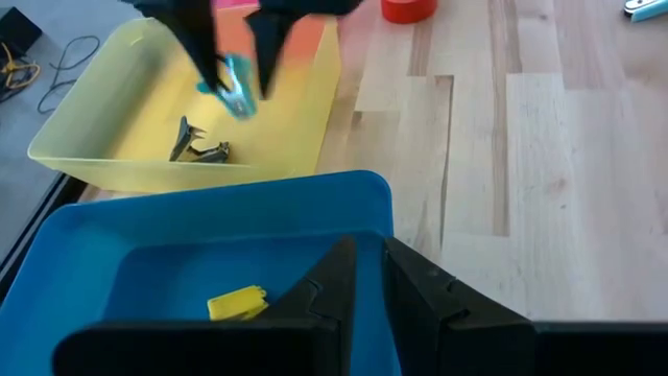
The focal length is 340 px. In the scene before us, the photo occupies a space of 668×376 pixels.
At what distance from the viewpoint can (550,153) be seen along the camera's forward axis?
245 millimetres

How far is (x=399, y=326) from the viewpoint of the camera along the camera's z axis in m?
0.084

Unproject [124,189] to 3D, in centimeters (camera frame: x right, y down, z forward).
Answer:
(-20.3, -0.2, 32.1)

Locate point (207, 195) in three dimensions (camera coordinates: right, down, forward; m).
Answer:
(-0.090, 0.003, 0.235)

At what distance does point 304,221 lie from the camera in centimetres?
25.0

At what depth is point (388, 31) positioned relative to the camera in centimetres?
34.7

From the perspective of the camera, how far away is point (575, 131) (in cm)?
24.8

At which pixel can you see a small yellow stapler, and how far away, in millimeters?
(239,303), 234 millimeters

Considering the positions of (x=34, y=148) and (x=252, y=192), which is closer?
(x=252, y=192)

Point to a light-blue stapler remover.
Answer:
[239, 93]

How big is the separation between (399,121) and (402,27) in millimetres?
122

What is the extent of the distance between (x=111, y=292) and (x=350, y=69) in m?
0.292

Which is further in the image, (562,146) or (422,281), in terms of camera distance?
(562,146)

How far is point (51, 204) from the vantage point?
1.095ft

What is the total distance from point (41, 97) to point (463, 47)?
3.168 m

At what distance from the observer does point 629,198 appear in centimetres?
21.8

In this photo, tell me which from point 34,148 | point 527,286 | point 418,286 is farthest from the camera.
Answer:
point 34,148

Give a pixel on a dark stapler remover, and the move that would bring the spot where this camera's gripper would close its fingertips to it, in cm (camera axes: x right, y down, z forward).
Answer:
(182, 140), offset (-14.6, -6.4, 18.8)

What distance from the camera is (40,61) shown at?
2698 millimetres

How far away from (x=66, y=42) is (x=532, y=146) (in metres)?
3.646
